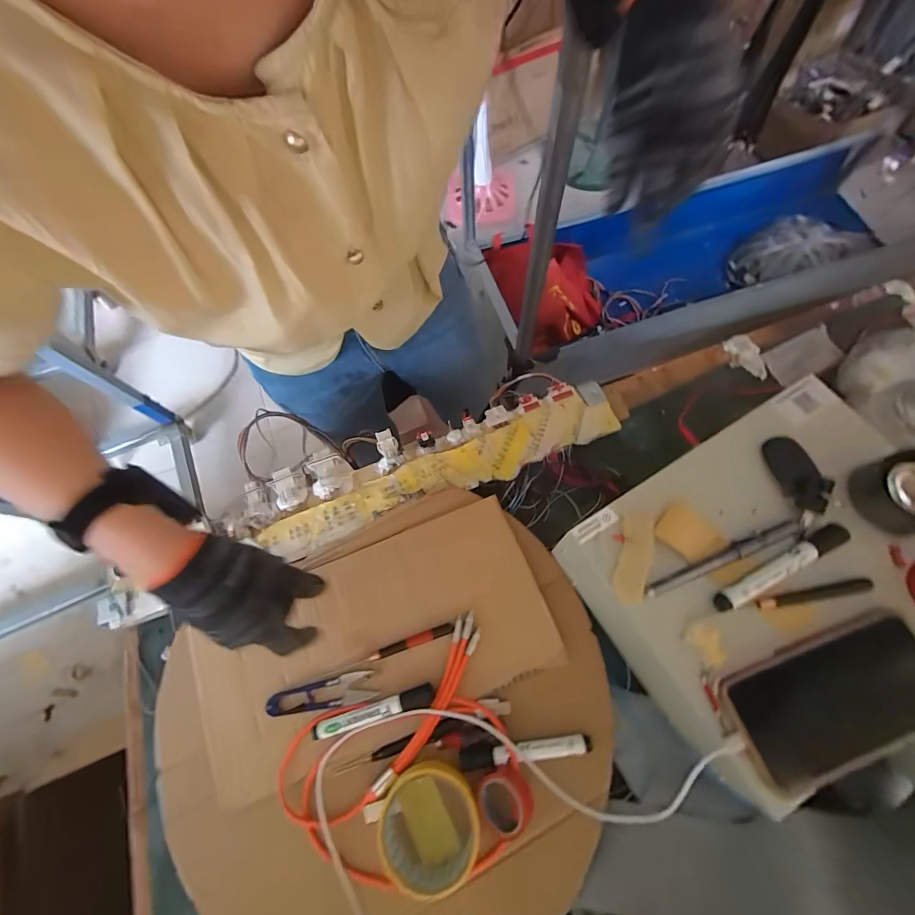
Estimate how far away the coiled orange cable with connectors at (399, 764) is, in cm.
39.8
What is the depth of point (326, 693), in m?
0.428
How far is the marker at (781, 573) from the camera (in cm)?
34.6
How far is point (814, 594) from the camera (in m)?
0.337
